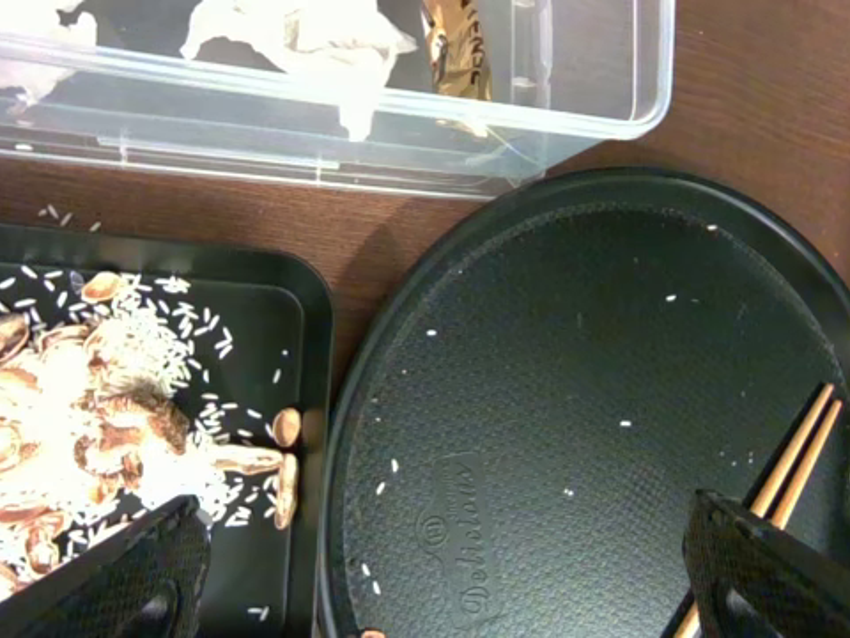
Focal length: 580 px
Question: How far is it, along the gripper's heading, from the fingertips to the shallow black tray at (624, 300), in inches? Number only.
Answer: 9.1

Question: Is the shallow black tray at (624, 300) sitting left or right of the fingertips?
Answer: right

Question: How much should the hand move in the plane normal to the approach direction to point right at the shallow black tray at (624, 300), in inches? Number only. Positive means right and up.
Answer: 3.9, -2.5

